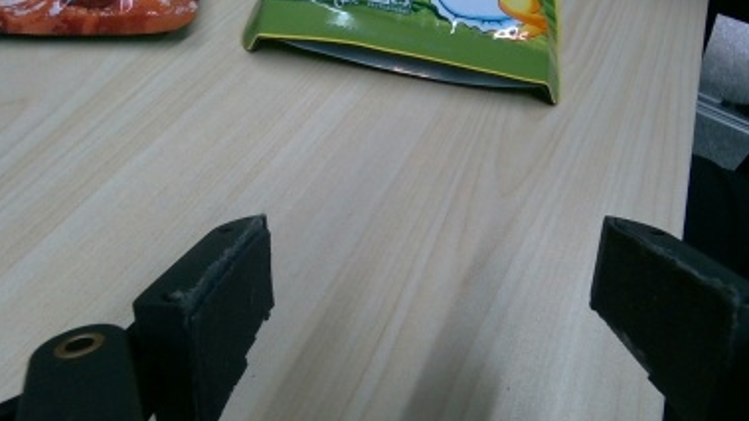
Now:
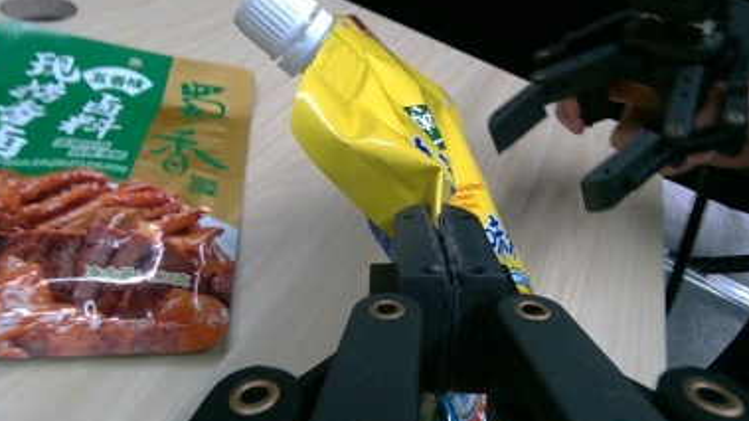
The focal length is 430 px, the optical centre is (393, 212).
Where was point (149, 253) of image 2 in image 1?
out of view
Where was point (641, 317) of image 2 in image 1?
[672, 35]
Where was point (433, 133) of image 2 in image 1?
out of view
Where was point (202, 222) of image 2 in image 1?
out of view
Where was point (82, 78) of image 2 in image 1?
out of view
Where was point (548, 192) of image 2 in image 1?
out of view
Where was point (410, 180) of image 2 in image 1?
out of view
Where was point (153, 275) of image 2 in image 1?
out of view
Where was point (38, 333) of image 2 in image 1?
out of view
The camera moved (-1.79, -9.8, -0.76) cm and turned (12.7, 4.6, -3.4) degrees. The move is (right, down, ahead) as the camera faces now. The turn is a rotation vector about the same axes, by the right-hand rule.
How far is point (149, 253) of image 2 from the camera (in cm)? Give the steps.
Same point in image 1: out of view, so can't triangulate
Depth ≈ 20.3 cm
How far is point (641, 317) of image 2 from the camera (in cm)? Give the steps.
Same point in image 1: (672, 35)
Lens distortion: small
With the camera's turn undone = (672, 35) rotated by (-12.7, -4.6, 3.4) degrees = (618, 158)
Parallax in y = 158 - 317 = -159 px
Pixels from centre = 158 - 212 = -54 px
Depth = (focal length · move down - pixels from centre · move ahead) / parallax = (430 · (-9.8) - (-54) · (-0.76)) / (-159) = (-4214 - 41.04) / (-159) = -4255.04 / (-159) = 26.8 cm
